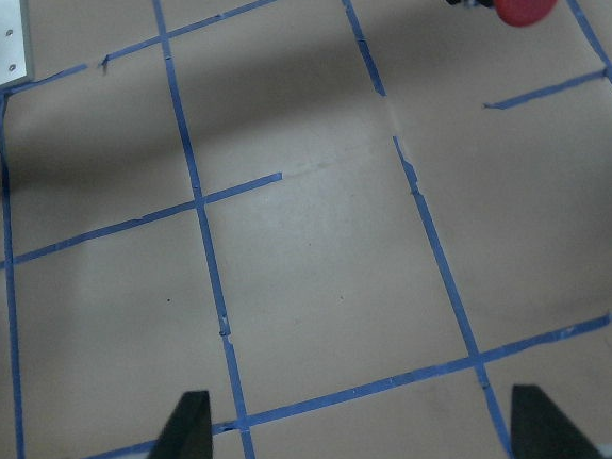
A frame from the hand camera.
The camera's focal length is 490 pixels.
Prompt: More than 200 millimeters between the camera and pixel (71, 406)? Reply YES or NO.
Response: YES

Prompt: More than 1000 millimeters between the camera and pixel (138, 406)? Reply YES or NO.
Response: NO

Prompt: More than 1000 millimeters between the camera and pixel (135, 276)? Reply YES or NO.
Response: NO

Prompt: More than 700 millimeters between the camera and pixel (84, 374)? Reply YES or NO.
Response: NO

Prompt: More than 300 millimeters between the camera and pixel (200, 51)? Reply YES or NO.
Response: YES

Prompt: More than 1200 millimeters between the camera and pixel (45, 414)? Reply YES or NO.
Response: NO

